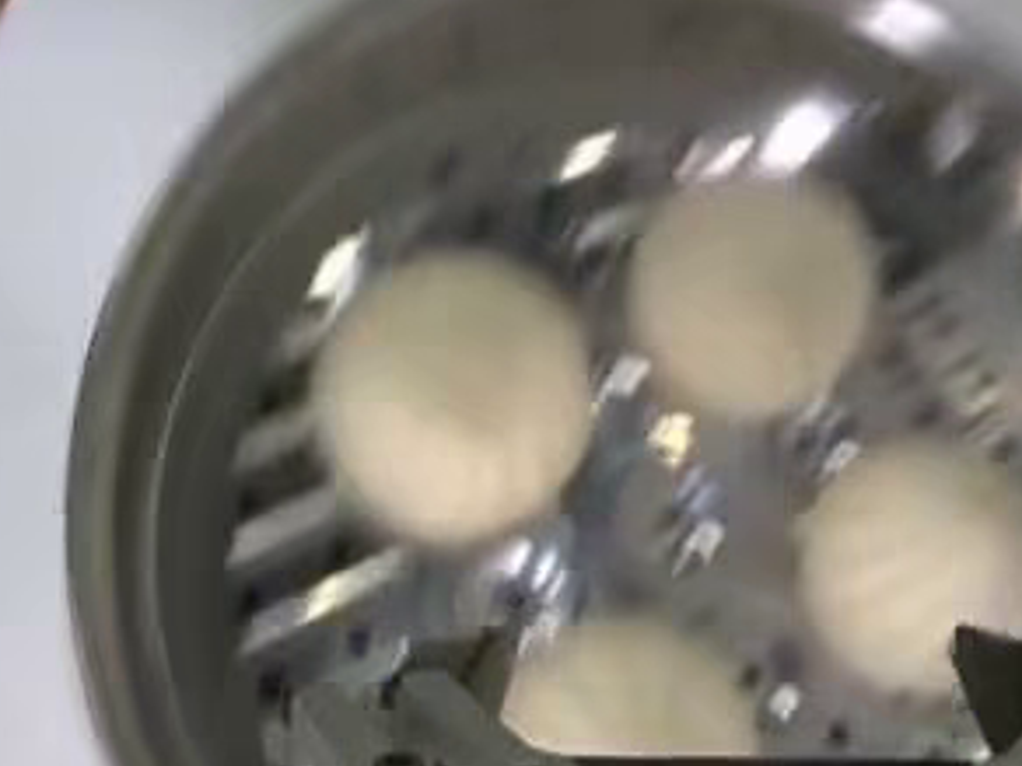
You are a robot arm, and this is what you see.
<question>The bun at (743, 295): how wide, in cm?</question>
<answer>7.1 centimeters</answer>
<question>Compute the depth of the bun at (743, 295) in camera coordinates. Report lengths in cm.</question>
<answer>33.2 centimeters</answer>
